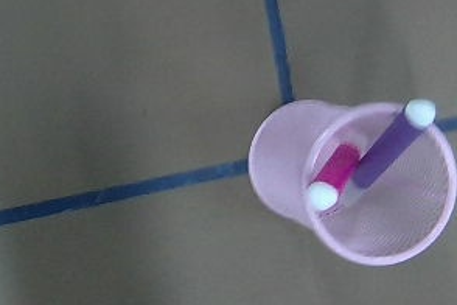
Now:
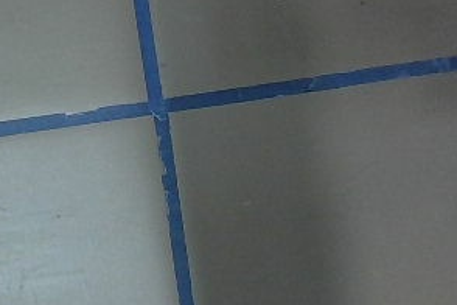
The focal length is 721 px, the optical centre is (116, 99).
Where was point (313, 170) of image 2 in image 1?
[104, 284]
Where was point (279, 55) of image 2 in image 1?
[63, 169]
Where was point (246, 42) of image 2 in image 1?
[28, 158]
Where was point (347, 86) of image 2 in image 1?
[134, 196]
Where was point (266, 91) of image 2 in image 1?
[52, 206]
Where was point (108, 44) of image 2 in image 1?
out of view
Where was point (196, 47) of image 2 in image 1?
out of view
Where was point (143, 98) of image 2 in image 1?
out of view
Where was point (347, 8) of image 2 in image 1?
[130, 118]
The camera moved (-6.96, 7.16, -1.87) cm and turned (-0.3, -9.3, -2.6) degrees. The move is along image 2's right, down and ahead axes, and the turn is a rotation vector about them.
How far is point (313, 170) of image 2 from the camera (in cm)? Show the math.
Same point in image 1: (104, 284)
Lens distortion: small
Without the rotation = (104, 284) rotated by (0.3, 9.3, 2.6) degrees = (213, 284)
Disparity in y = 284 - 170 = 114 px
Pixels from centre = 284 - 99 = 185 px
Depth = (focal length * move down - pixels from centre * move ahead) / disparity = (721 * 7.16 - 185 * (-1.87)) / 114 = (5162.36 - (-345.95)) / 114 = 5508.31 / 114 = 48.3 cm
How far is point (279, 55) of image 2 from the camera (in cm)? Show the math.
Same point in image 1: (63, 169)
Lens distortion: small
Without the rotation = (63, 169) rotated by (0.3, 9.3, 2.6) degrees = (177, 165)
Disparity in y = 165 - 55 = 110 px
Pixels from centre = 165 - 99 = 66 px
Depth = (focal length * move down - pixels from centre * move ahead) / disparity = (721 * 7.16 - 66 * (-1.87)) / 110 = (5162.36 - (-123.42)) / 110 = 5285.78 / 110 = 48.1 cm
